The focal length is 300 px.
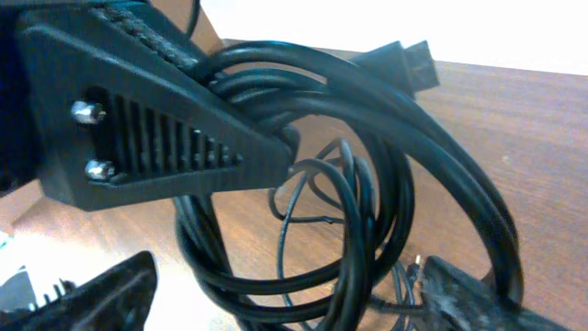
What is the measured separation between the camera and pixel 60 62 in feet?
0.255

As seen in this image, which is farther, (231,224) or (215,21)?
(215,21)

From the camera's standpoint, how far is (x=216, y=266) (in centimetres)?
11.9

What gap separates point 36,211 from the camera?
75.8 cm

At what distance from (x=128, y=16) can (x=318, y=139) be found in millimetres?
482

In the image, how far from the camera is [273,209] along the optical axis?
500 mm

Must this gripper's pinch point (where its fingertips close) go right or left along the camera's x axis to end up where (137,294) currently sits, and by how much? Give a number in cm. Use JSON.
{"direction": "left", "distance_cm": 4.3}

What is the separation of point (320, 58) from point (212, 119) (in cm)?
3.5

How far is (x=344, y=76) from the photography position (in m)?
0.078

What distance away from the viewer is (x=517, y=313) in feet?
0.198

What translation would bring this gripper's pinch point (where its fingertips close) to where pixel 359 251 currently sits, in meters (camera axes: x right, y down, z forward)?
(0.021, -0.008, -0.003)

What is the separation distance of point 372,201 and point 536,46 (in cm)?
54.7

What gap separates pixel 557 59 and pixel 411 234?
1.209 feet

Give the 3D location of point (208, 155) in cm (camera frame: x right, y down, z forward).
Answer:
(-2.8, -0.3, 9.8)

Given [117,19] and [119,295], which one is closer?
[119,295]

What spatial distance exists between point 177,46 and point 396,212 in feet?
0.298

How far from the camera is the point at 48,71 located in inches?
3.12

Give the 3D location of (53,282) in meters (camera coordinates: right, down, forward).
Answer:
(-0.464, 0.231, 0.576)

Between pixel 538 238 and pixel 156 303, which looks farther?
pixel 156 303

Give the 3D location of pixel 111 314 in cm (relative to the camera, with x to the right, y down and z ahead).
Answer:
(-4.4, 3.6, 7.1)

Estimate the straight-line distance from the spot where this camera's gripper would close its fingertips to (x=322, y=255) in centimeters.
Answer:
34.2

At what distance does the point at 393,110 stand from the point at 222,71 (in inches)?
2.13

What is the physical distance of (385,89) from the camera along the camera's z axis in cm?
7.5

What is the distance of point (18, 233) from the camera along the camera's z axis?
2.374ft

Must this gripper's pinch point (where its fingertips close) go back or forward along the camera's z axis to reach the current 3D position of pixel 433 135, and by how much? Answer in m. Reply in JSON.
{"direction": "back", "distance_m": 0.020}

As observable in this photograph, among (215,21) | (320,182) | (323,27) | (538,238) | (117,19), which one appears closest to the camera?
(117,19)

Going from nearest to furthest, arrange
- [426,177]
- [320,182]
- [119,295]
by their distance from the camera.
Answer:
[119,295]
[426,177]
[320,182]
